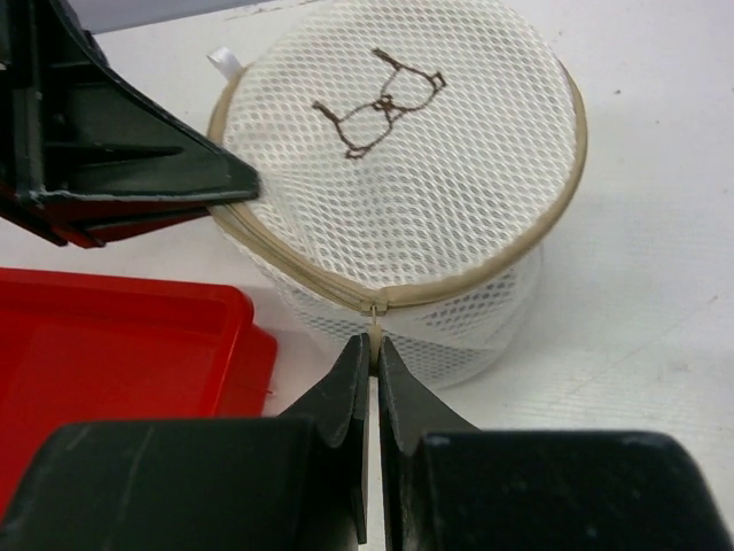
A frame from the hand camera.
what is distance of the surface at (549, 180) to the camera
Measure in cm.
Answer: The camera is 15.5 cm from the surface at (549, 180).
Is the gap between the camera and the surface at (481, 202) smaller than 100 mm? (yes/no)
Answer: No.
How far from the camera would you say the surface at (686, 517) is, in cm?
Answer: It's 3.0 cm away.
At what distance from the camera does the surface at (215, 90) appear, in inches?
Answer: Around 20.3 in.
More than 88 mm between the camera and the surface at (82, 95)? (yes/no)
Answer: Yes.
